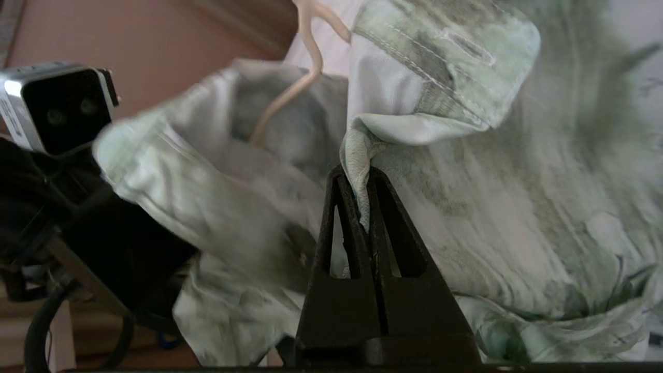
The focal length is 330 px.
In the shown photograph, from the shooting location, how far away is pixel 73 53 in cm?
111.3
